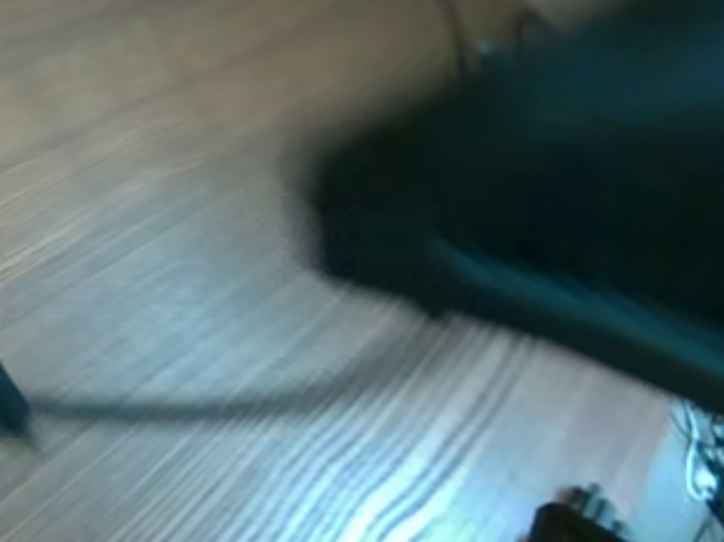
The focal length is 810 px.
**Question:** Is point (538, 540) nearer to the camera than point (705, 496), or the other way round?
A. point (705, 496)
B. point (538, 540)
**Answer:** B.

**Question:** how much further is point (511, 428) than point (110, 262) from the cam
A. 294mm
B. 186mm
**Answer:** B.

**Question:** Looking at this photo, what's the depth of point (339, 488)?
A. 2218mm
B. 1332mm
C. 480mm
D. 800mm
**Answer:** C.

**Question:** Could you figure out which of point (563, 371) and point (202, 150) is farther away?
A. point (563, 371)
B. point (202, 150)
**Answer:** A.

